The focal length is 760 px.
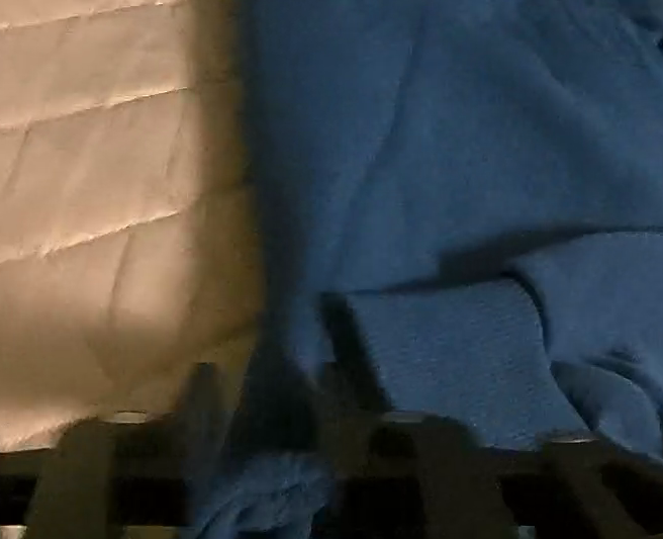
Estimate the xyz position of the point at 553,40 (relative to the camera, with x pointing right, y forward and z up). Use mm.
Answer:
(102, 317, 101)

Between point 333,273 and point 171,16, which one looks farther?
point 171,16

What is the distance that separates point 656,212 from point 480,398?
15.3 cm

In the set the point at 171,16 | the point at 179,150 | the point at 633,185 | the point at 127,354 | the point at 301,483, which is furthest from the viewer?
the point at 633,185

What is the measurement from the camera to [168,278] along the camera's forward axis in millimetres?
195

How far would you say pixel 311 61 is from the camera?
0.24 metres

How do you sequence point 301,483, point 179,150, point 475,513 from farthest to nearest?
point 179,150 > point 301,483 > point 475,513

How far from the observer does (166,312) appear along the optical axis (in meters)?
0.19

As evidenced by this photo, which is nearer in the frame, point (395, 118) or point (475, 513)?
point (475, 513)

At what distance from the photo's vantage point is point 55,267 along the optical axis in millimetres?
182

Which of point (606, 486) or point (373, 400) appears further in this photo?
point (373, 400)

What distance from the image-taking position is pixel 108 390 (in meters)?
0.17

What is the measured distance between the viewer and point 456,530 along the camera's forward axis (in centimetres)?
7.5

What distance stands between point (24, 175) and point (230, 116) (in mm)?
72

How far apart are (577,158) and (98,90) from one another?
17.9cm

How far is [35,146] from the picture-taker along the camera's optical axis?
19.8cm

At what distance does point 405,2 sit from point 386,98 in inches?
2.13

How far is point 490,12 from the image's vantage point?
0.979 feet

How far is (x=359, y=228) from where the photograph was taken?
0.21m

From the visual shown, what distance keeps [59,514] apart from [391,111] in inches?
7.52

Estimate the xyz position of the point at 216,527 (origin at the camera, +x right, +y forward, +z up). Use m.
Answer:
(-0.022, 0.141, -0.051)

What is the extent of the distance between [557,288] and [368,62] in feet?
0.32

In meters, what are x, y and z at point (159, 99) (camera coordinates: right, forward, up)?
(-0.054, 0.226, 0.053)
